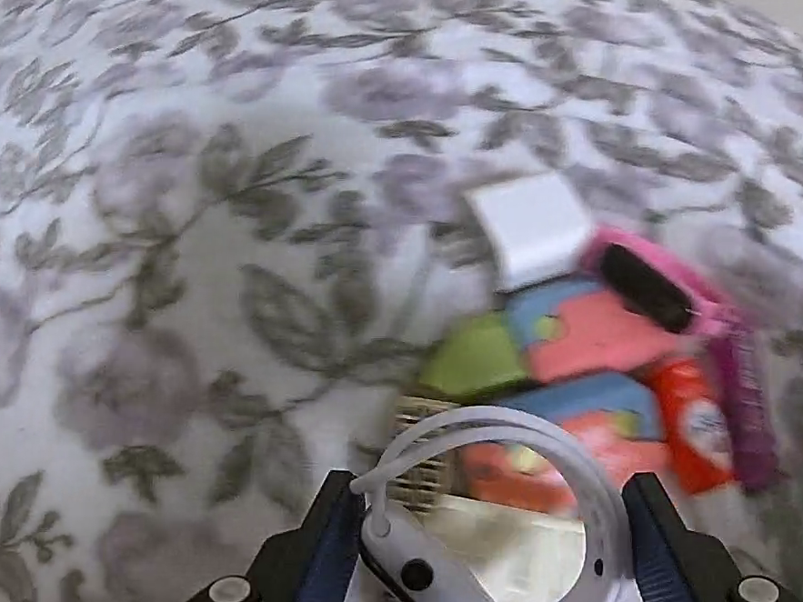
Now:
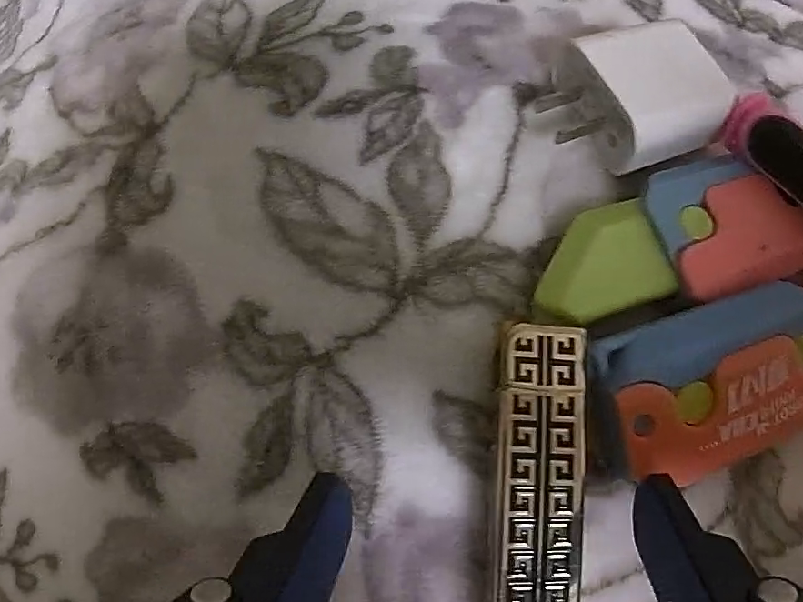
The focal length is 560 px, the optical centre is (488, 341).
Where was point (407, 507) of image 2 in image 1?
hidden
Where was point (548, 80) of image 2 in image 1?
[457, 220]
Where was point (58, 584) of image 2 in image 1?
[71, 557]
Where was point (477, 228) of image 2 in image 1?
[392, 331]
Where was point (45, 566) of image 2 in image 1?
[61, 545]
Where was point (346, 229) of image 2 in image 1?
[301, 326]
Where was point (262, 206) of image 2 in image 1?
[244, 306]
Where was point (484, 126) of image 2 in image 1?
[406, 255]
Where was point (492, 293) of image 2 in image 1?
[396, 376]
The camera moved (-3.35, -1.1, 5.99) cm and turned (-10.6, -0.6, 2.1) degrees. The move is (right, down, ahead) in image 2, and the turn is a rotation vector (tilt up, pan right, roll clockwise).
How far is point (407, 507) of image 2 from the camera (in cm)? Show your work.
In image 1: hidden, so can't triangulate
Estimated depth ≈ 13.2 cm
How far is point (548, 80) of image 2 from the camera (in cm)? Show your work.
In image 1: (457, 220)
Lens distortion: too large to triangulate
Estimated depth ≈ 16.9 cm
